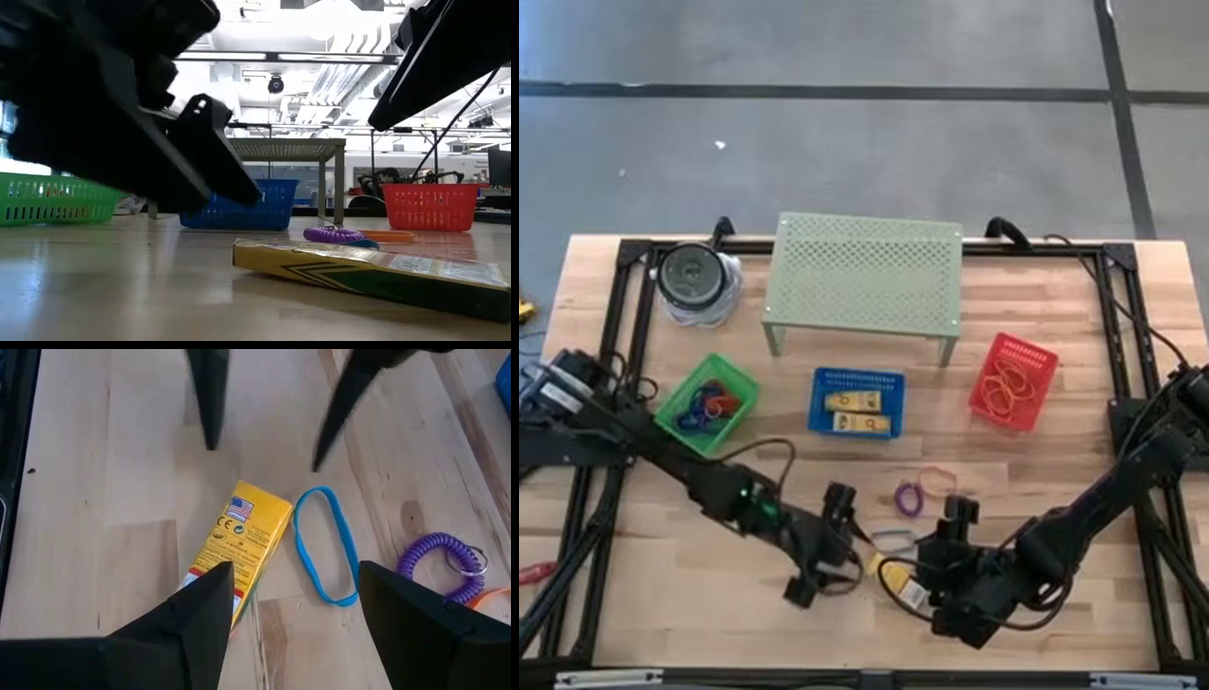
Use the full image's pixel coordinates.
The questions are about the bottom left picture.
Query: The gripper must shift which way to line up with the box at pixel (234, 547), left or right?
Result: Left
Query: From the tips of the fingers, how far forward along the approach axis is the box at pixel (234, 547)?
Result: 6.2 centimeters
